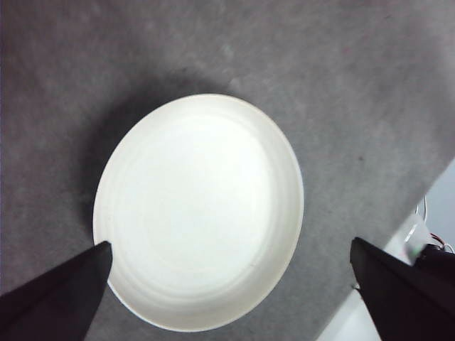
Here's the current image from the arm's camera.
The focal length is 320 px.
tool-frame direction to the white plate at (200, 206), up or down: Down.
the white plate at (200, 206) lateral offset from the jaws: Left by 3.2 cm.
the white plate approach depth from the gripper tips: 16.4 cm.
